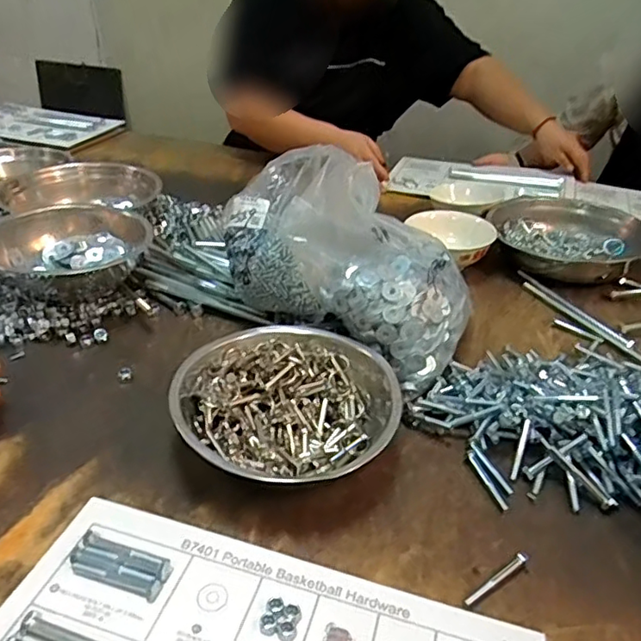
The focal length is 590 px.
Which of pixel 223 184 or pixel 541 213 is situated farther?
pixel 223 184

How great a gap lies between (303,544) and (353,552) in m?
0.042

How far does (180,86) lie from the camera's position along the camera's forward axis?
239.3 cm

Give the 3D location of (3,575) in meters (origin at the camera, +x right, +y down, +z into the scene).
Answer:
(-0.246, 0.197, 0.457)

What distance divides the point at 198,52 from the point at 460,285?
79.06 inches

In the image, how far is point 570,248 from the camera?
1053mm

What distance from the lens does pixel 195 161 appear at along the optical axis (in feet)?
4.452

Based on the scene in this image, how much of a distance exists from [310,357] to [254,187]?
25.2 cm

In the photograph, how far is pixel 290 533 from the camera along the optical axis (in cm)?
50.2

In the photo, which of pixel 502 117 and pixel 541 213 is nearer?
pixel 541 213

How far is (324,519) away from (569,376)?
0.324 metres

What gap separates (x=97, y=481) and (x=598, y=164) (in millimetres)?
1407

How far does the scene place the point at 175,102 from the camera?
7.994ft

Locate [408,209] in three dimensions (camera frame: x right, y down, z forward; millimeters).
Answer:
(168, -211, 1126)

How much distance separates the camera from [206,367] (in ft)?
2.042

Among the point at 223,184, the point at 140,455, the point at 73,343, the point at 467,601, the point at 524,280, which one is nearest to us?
the point at 467,601

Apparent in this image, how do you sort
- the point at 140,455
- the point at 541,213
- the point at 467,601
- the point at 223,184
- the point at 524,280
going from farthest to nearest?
the point at 223,184, the point at 541,213, the point at 524,280, the point at 140,455, the point at 467,601

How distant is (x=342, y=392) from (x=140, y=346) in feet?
0.879

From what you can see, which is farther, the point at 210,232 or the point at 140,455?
the point at 210,232

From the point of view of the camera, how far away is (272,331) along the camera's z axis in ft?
2.166

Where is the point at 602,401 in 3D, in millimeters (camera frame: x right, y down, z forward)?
(284, 81, 594)

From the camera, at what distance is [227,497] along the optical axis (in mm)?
538

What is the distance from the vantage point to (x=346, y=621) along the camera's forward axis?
434 millimetres
